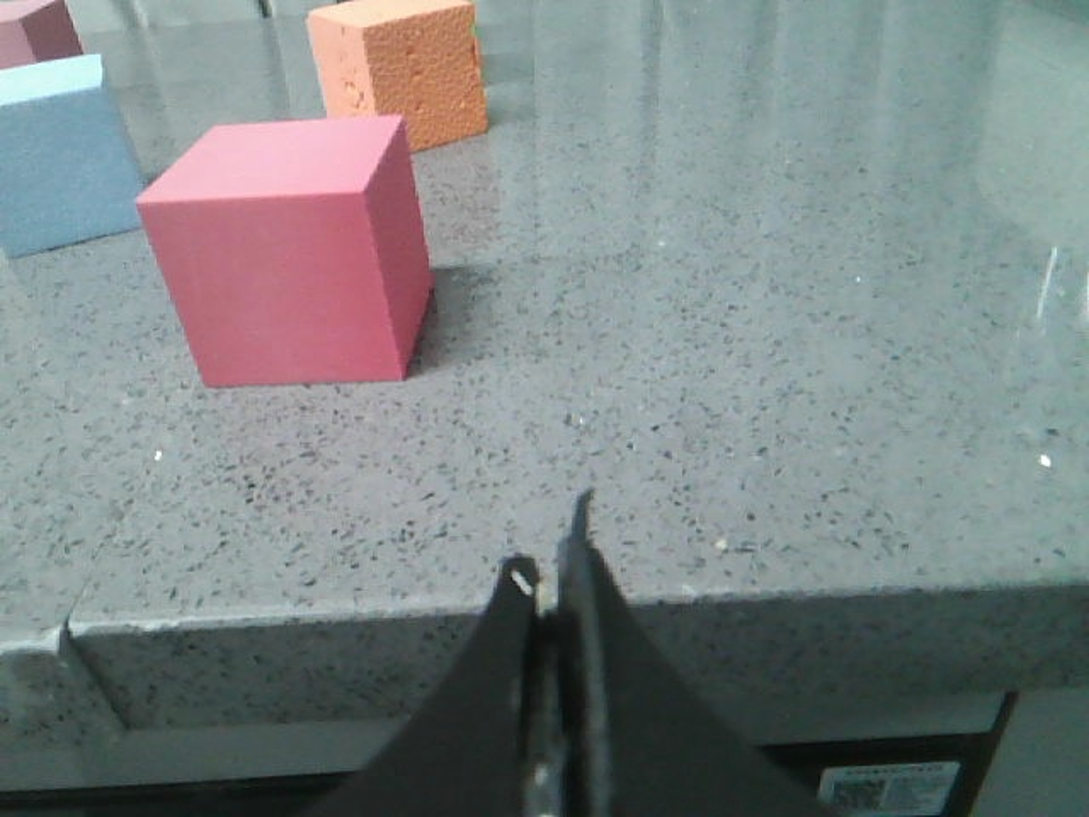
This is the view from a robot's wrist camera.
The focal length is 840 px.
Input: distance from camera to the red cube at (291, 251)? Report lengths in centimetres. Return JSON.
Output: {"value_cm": 22.7}
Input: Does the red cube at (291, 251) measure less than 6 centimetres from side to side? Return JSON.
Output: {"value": false}
